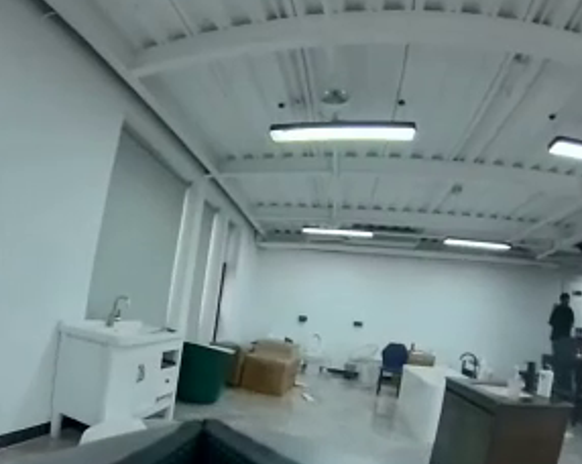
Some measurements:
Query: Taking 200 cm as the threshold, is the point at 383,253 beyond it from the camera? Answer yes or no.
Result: Yes
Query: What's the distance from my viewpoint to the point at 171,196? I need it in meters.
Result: 3.217 m
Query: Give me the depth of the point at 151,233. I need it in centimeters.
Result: 279.9 cm
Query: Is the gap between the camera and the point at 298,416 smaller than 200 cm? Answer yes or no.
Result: No
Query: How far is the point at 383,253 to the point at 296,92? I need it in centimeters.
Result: 361.8 cm
